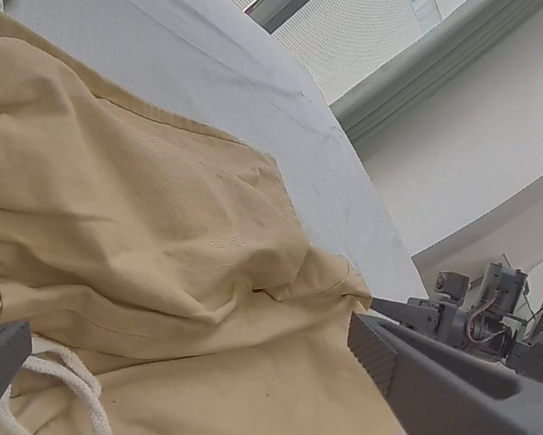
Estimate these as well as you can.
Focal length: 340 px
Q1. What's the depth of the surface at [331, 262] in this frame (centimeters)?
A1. 34.7

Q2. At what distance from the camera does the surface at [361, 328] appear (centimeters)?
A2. 10.6

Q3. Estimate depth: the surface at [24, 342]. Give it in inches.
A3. 3.2

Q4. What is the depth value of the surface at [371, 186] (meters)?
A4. 1.176

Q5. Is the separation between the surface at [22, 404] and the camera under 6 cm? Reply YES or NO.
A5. NO

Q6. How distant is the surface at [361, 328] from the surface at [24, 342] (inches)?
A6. 3.9

